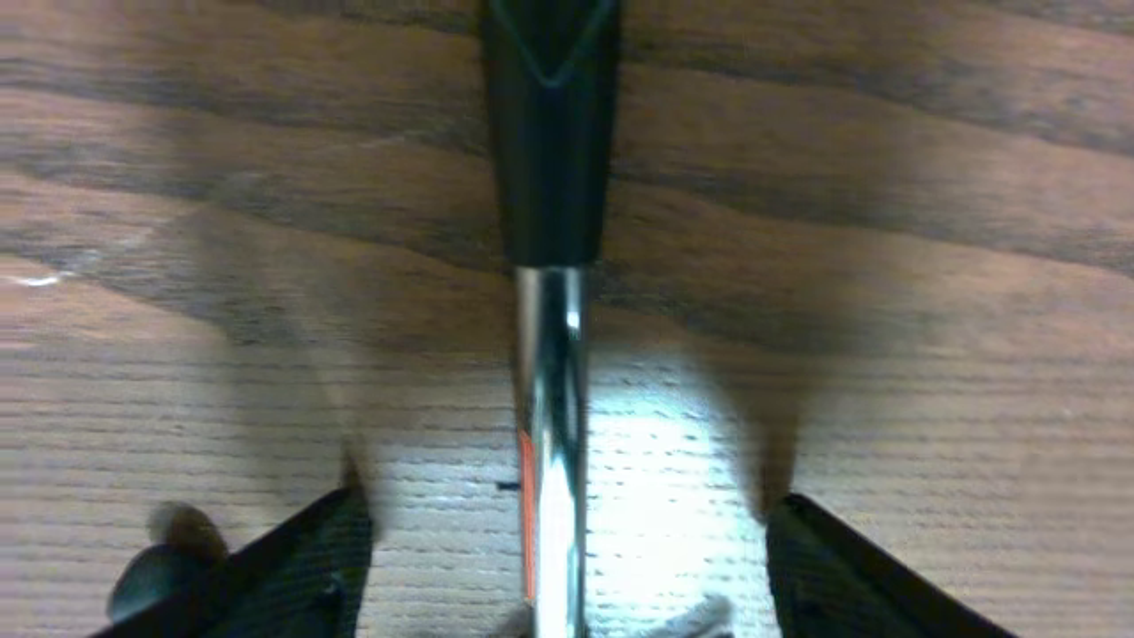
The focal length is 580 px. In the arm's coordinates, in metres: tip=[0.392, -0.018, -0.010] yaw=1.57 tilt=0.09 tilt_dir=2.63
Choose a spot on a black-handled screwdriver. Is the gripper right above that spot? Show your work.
Black-handled screwdriver: at (550, 38)
Spot straight below the gripper: (565, 523)
Error right in the picture ≈ -0.002 m
Error up in the picture ≈ 0.072 m
Picture right, in the arm's axes = (cos(yaw), sin(yaw)) = (cos(1.57), sin(1.57)) = (0.001, 1.000)
Picture up, in the arm's axes = (-sin(yaw), cos(yaw)) = (-1.000, 0.001)
Move = error right × picture right + error up × picture up = -0.002 × (0.001, 1.000) + 0.072 × (-1.000, 0.001) = (-0.072, -0.002) m
Goal = tip + move = (0.392, -0.018) + (-0.072, -0.002) = (0.320, -0.020) m
Length of the move = √((-0.072)² + (-0.002)²) = 0.072 m
Lined up (within 0.02 m)? 0.072 ≥ 0.02, so no
